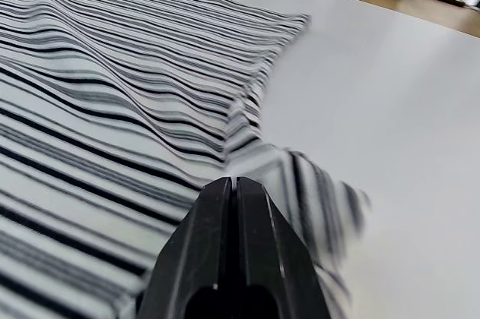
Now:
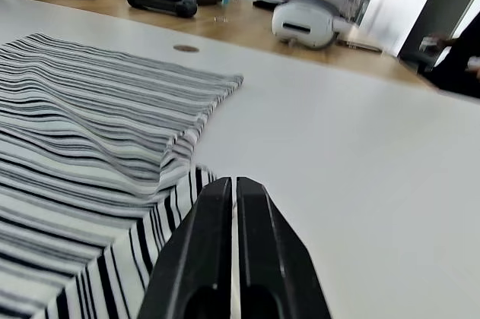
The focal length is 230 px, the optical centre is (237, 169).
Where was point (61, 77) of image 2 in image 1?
[82, 6]
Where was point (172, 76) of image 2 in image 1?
[218, 11]
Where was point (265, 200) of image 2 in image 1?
on the gripper
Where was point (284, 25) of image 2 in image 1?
out of view
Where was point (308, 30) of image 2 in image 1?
out of view
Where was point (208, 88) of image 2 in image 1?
[266, 29]
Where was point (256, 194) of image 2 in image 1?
on the gripper
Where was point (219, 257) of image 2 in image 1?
on the gripper
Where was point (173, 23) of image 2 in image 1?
out of view
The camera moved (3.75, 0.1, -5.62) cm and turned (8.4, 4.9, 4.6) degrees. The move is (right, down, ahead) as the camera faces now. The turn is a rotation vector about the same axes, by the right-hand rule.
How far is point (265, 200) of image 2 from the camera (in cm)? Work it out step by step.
Same point in image 1: it moves with the camera, so can't triangulate
Depth by eye ≈ 7.4 cm
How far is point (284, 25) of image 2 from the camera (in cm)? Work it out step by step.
Same point in image 1: out of view, so can't triangulate
Depth by eye ≈ 59.7 cm
